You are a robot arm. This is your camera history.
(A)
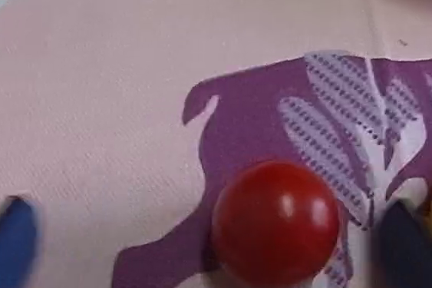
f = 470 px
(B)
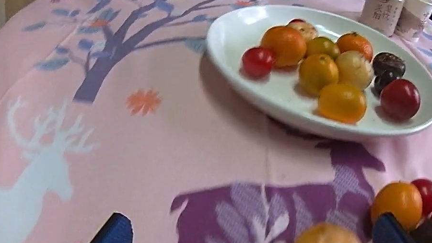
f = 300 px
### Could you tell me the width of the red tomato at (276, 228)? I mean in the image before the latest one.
approximately 3.0 centimetres

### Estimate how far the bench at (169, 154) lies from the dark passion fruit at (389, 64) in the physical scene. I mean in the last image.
approximately 26.1 centimetres

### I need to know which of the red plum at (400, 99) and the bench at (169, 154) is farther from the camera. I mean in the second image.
the red plum

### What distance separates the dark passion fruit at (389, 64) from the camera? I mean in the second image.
approximately 31.1 centimetres

